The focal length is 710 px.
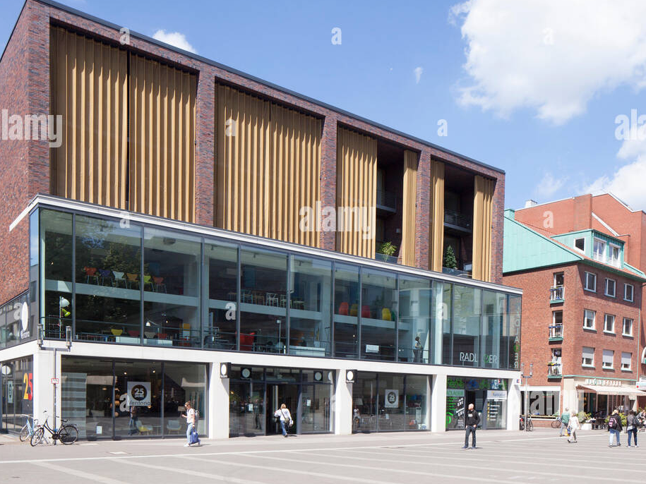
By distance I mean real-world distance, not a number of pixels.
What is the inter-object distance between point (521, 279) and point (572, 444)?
22013mm

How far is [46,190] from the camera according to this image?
26.2 m

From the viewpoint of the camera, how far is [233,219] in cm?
3150

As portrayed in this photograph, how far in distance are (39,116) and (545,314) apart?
37.1 m

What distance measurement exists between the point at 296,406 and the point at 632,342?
3407cm

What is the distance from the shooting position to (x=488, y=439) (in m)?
34.0

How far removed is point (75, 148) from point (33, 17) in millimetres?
4904

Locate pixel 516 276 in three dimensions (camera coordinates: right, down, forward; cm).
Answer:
(1473, 266, 5377)

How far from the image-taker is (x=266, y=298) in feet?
102

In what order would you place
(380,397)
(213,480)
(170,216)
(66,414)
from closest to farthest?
(213,480) < (66,414) < (170,216) < (380,397)

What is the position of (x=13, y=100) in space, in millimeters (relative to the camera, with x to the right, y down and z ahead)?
(-12378, -5651, 28728)

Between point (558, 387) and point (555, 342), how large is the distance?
124 inches

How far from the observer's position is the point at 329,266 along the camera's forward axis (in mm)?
33987

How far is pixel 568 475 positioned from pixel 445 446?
1124 cm

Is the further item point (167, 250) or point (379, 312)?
point (379, 312)

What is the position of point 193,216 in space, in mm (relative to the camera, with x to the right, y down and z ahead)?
(-5470, -1083, 30061)

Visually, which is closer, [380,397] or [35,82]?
[35,82]

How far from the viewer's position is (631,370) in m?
54.3

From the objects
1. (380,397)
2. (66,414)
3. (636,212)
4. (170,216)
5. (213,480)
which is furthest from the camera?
(636,212)

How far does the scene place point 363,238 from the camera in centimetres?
3679

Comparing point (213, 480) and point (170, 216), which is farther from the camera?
point (170, 216)

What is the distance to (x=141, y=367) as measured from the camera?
26808 millimetres

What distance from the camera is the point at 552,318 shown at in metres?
50.1
